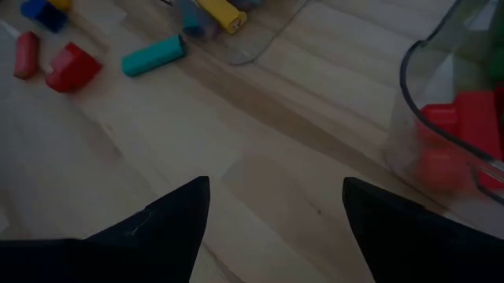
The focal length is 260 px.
Question: What's the overall length of the green block at (144, 60) in meters? A rough figure will do. Tell me briefly.
Answer: 0.08 m end to end.

Question: Looking at this photo, is the red long block at (28, 42) or the green block at (144, 60) farther from where the picture was taken? Answer in a sentence.
Answer: The red long block sits farther back.

Question: is the green block at (144, 60) thinner than 0.04 m across
(yes/no)
Answer: Yes.

Question: 0.12 m of clearance, enough for the red chunky block at (75, 67)? (yes/no)
Answer: Yes.

